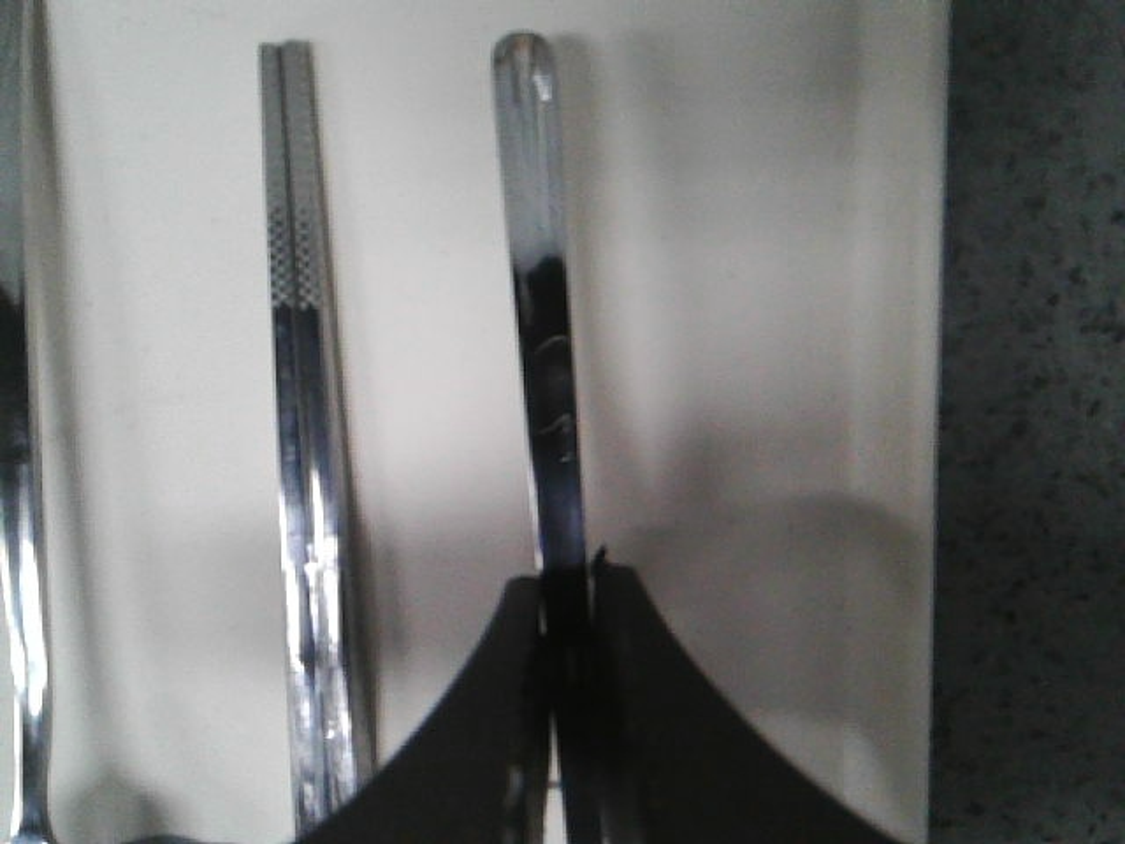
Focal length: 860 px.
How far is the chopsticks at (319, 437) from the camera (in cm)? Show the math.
Physical span ≈ 1.1 cm
Edges: (276, 439), (344, 436)
Span in pixels = sqrt((344 - 276)^2 + (439 - 436)^2) = 68 px
Distance from the camera = focal length * physical span / span in pixels = 860 * 1.1 / 68 = 13.9 cm
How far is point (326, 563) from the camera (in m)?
0.139
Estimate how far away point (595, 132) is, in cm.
13.1
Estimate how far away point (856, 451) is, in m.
0.128
